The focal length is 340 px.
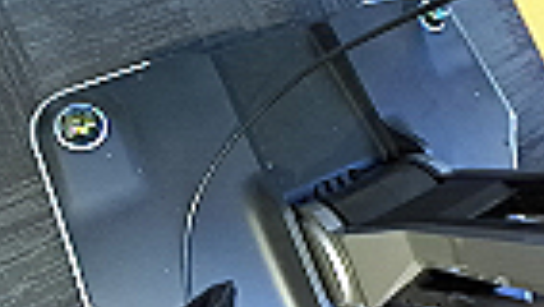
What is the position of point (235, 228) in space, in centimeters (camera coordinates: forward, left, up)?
(40.5, 4.3, -8.8)

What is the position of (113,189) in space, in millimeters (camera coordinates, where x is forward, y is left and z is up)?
(390, 180, -41)

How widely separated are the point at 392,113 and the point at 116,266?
0.409m

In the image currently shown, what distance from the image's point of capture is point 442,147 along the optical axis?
19.69 inches

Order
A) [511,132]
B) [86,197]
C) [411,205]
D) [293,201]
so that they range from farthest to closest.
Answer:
[511,132]
[293,201]
[86,197]
[411,205]

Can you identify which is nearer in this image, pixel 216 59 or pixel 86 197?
pixel 86 197

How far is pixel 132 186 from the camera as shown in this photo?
39.5cm

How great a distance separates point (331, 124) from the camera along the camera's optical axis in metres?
0.504

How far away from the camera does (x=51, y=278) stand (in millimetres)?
498

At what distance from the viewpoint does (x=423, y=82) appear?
526mm

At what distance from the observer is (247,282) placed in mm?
390

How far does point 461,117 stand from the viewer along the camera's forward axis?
0.524m

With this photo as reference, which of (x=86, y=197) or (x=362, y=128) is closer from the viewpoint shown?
(x=86, y=197)

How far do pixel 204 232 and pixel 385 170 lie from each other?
8.78 inches

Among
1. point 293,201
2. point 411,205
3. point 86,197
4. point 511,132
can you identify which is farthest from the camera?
point 511,132

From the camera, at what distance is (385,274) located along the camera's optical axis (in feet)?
0.943

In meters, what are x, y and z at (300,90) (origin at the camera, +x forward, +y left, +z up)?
(0.516, -0.043, 0.095)

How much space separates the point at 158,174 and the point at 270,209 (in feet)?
0.450

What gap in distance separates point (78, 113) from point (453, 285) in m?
0.412

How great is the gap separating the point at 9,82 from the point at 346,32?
0.546m

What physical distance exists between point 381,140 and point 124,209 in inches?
13.92

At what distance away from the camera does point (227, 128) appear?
439 mm

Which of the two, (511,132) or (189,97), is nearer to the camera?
(189,97)
